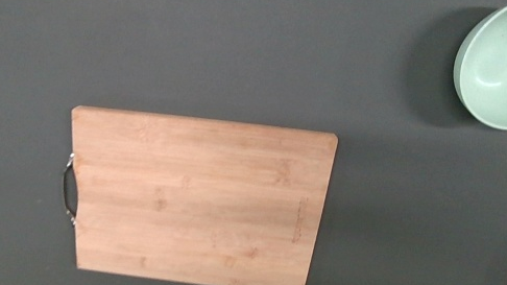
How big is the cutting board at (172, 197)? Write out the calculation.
Real span ≈ 32.5 cm
Opposite edges: (77, 187), (321, 215)
Span in the image = √((321 - 77)² + (215 - 187)²) = 246 px
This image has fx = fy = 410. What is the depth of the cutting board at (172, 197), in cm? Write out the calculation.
Distance = focal length · real span / span in the image = 410 · 32.5 / 246 = 54.2 cm
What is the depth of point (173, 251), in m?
0.567
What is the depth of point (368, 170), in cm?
51.7
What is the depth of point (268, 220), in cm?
53.7
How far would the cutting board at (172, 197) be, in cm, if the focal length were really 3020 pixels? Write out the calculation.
Distance = focal length · real span / span in the image = 3020 · 32.5 / 246 = 399.0 cm
